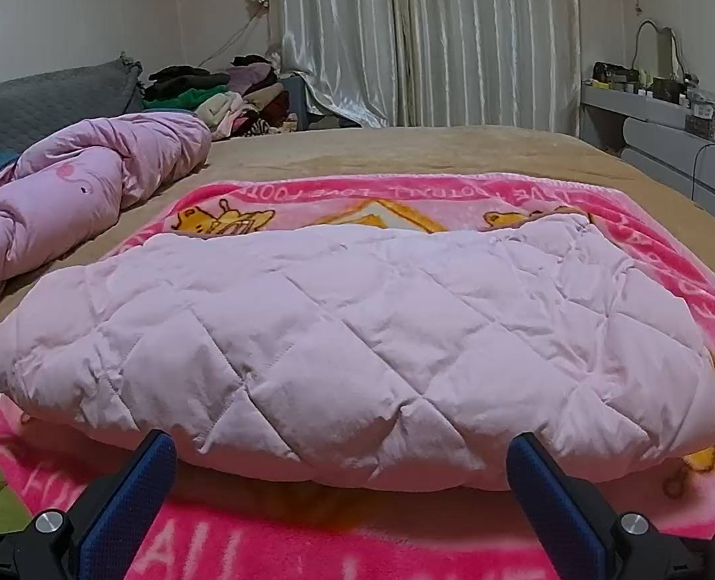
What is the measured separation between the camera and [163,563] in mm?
192

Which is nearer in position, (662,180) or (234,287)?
(234,287)

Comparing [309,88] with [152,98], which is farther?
[309,88]

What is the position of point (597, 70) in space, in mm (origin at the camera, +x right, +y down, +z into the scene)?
(1760, -1643, 2302)

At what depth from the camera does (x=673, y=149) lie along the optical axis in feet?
4.90

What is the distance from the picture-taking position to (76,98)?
1391 mm

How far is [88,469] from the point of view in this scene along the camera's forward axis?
24.9cm

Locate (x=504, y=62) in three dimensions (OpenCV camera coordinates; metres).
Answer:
(1.034, -1.610, 2.409)

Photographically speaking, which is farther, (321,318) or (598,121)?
(598,121)

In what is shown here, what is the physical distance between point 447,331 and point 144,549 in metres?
0.24

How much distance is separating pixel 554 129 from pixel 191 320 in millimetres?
3041

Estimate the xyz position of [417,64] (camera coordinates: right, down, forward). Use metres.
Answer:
(0.412, -1.539, 2.453)

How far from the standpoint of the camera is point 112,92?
1620mm

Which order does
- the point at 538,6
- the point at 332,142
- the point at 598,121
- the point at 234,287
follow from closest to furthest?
the point at 234,287 → the point at 332,142 → the point at 538,6 → the point at 598,121

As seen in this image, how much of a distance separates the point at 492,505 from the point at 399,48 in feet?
9.19

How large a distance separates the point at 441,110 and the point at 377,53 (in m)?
0.59

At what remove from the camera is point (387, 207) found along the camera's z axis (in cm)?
73.7

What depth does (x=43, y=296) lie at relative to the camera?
0.940 feet

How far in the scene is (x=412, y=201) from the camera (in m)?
0.75

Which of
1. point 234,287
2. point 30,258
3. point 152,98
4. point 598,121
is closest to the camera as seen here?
point 234,287

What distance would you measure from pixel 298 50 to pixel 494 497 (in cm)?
296.3

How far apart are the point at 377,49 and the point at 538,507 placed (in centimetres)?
285.9

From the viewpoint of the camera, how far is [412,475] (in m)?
0.20
